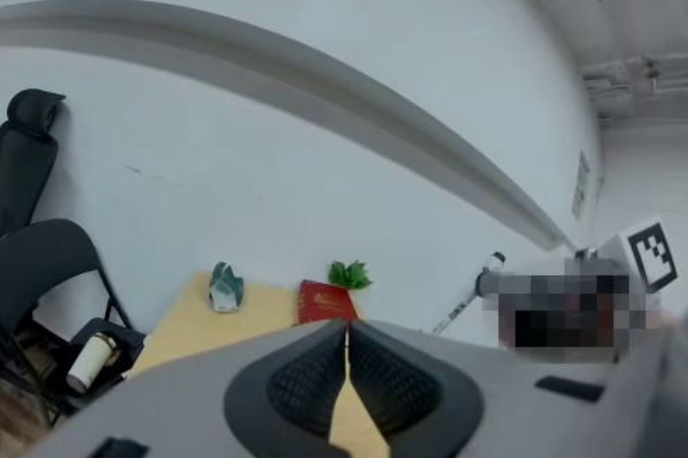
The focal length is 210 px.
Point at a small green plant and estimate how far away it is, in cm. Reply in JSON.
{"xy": [351, 278], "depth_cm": 80.3}
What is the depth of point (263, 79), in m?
0.607
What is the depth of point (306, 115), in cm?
67.7
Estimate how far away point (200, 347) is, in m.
0.354
